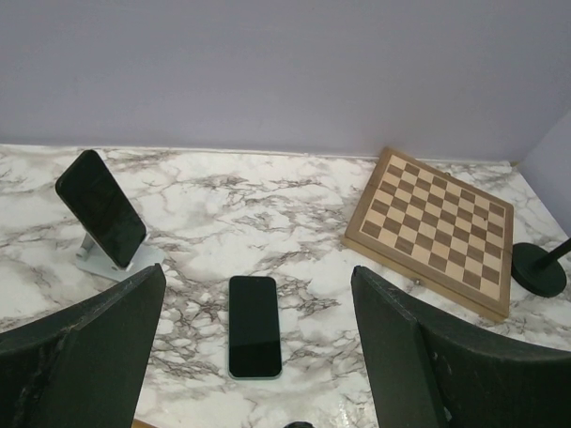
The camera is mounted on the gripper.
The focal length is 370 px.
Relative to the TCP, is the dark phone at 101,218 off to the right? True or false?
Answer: False
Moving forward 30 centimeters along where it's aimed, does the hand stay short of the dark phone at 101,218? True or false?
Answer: False
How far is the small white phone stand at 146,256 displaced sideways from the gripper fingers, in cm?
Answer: Left 17.9 centimeters
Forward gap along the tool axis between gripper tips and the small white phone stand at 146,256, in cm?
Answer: 23.3 centimeters
